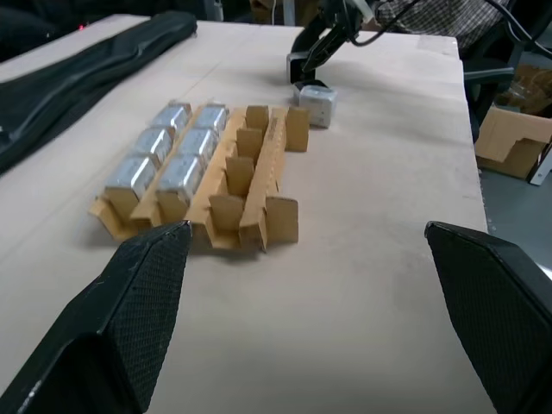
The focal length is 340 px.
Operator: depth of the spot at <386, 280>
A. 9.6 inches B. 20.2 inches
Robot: A
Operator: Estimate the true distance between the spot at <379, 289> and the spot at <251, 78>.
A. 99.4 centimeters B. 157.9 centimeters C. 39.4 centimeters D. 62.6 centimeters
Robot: C
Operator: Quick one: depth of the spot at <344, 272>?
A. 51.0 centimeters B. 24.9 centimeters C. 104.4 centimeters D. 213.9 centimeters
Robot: B
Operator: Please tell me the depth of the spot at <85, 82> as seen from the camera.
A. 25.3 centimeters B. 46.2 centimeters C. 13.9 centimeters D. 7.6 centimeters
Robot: B
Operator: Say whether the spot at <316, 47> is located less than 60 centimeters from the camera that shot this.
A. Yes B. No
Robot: A
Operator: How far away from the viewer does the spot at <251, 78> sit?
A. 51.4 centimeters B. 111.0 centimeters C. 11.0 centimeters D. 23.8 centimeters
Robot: A
